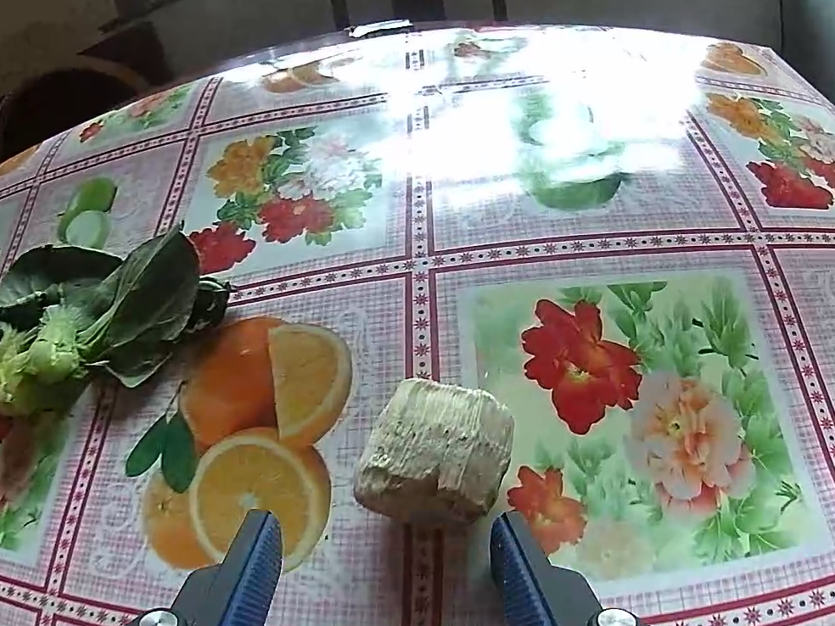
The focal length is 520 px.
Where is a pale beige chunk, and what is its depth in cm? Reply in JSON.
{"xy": [436, 456], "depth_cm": 11.3}
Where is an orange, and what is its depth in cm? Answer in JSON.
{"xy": [309, 360], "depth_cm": 17.0}
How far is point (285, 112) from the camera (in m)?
0.247
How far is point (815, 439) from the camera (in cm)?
11.1
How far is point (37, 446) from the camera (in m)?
0.183
